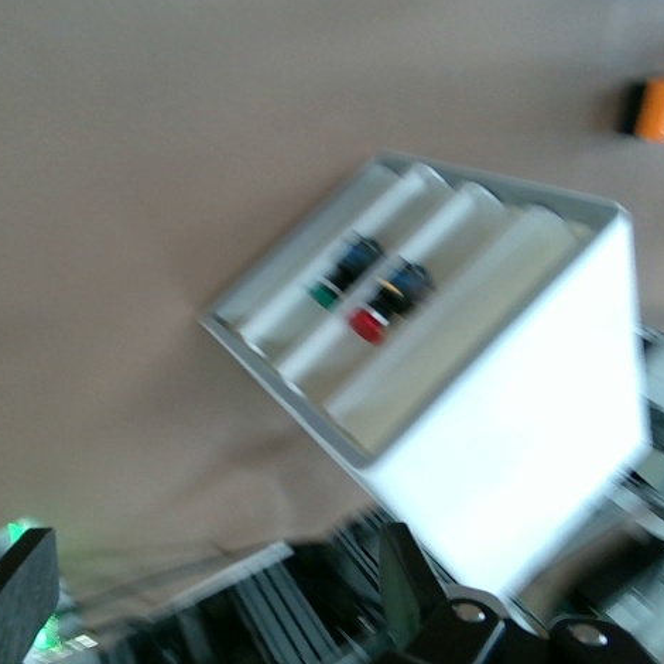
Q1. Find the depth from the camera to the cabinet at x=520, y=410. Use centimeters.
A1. 43.5

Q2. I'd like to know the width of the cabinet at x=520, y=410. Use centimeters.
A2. 28.0

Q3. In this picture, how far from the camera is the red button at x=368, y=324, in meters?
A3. 0.484

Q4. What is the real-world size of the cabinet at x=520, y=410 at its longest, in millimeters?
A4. 436

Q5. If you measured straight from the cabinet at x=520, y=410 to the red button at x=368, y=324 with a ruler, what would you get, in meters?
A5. 0.141

